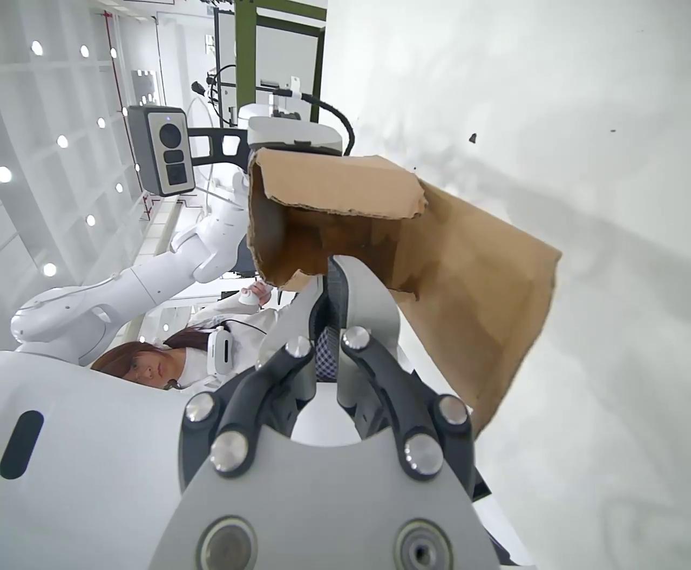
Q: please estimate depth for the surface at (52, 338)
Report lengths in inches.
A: roughly 15 in
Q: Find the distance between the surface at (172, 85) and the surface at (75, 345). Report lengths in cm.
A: roughly 708 cm
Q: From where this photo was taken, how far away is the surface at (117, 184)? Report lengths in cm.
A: roughly 552 cm
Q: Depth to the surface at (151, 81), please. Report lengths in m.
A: roughly 5.45 m
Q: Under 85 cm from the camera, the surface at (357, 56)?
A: yes
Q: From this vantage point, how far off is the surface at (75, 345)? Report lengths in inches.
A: roughly 16 in
